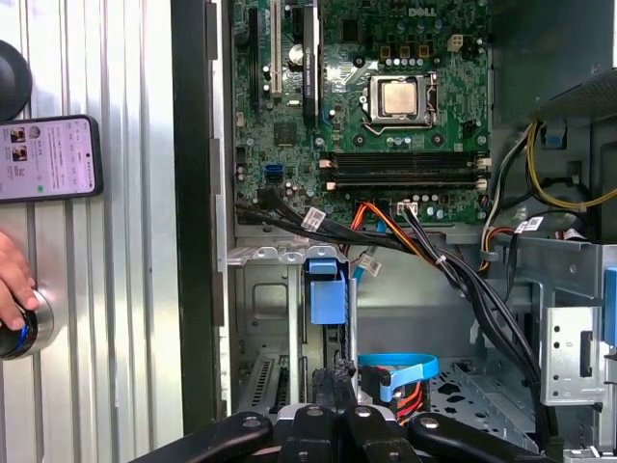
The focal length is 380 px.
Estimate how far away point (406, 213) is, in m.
0.337
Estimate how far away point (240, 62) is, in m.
0.362
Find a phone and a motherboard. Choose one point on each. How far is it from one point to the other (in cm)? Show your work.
Phone: at (50, 156), depth ≈ 37.0 cm
Motherboard: at (361, 95), depth ≈ 36.3 cm
Gap in the image plane ≈ 30.8 cm
Depth gap = 37.0 − 36.3 = 0.7 cm
Straight-line distance = √(gap in the image plane² + depth gap²) = √(30.8² + 0.7²) = 30.8 cm
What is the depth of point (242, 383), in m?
0.326
